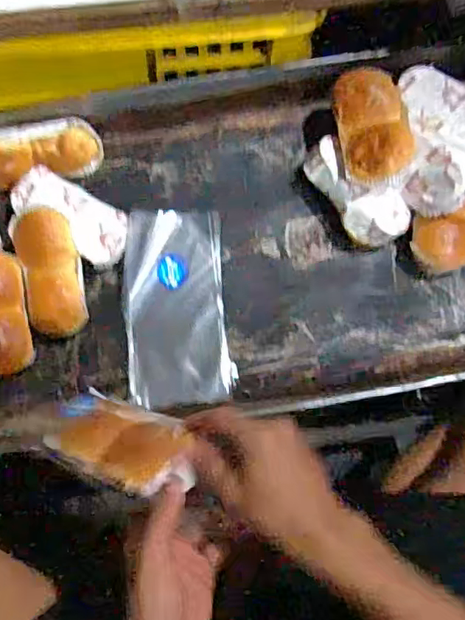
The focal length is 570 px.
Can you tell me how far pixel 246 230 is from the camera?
688 millimetres

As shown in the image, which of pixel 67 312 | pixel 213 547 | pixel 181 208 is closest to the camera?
pixel 213 547

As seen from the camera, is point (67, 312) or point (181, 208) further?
point (181, 208)

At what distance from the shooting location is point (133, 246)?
65.2cm

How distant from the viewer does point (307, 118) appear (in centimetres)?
70.2

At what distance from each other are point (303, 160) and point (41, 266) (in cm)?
33.6

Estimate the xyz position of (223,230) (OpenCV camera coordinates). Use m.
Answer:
(-0.012, -0.095, 0.686)

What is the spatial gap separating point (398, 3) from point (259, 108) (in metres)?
0.179

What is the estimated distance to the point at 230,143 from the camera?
0.707m

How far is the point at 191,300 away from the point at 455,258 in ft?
1.021

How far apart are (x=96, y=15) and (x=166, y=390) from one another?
410 millimetres

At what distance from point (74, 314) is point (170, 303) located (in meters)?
0.113

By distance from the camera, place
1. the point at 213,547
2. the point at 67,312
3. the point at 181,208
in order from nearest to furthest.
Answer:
the point at 213,547
the point at 67,312
the point at 181,208

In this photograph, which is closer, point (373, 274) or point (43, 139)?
point (43, 139)

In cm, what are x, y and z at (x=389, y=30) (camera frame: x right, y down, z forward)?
(16.5, -29.7, 62.3)

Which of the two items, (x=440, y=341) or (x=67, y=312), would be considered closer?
(x=67, y=312)

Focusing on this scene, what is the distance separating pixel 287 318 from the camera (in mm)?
671

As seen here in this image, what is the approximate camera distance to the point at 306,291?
0.681 meters

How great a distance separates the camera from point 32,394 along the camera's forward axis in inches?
24.70

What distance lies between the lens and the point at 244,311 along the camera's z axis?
67.1 centimetres

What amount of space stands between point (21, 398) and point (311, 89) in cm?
49.0

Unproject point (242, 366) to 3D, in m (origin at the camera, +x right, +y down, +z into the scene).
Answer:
(0.010, 0.065, 0.658)

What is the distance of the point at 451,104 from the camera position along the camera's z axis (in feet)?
2.262
